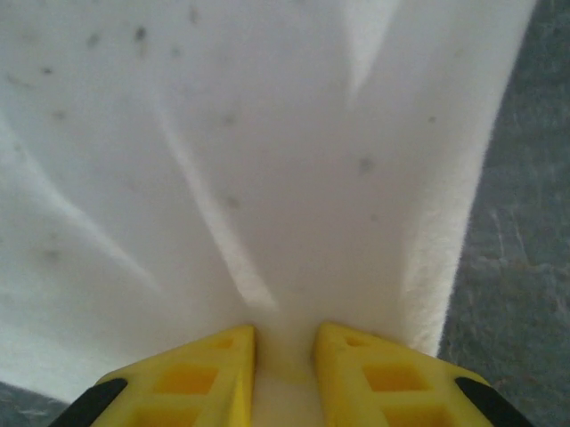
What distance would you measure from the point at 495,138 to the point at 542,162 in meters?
0.012

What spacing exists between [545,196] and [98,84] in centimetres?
11.9

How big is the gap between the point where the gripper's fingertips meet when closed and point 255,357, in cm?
1.0

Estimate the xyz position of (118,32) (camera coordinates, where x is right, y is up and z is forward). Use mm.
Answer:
(-47, 49, 95)

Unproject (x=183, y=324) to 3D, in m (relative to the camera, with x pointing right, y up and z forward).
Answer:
(-0.030, -0.032, 0.098)

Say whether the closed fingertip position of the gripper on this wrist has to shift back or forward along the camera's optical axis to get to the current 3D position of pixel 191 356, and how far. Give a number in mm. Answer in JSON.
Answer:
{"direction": "back", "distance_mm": 21}

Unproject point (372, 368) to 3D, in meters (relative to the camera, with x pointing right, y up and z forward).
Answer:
(0.017, -0.032, 0.070)

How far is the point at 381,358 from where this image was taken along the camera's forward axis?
0.071m

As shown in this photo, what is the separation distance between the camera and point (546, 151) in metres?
0.079

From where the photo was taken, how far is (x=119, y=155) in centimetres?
9.9

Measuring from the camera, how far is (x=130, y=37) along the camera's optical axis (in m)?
0.094

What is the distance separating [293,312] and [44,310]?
7.9 cm

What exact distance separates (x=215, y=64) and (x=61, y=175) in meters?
0.057

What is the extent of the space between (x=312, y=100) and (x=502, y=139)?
0.151ft

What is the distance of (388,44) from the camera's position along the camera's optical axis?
81 millimetres

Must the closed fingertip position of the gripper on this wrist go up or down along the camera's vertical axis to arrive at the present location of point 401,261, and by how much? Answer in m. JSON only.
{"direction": "up", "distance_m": 0.022}

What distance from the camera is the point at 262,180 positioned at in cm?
9.2

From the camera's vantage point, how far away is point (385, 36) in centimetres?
8.1

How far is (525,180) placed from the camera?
0.081 metres

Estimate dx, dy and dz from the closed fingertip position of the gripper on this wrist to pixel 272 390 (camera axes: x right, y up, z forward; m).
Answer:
(-0.005, -0.014, 0.001)

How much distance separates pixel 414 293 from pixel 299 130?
0.165ft

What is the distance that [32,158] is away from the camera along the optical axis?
3.99 inches
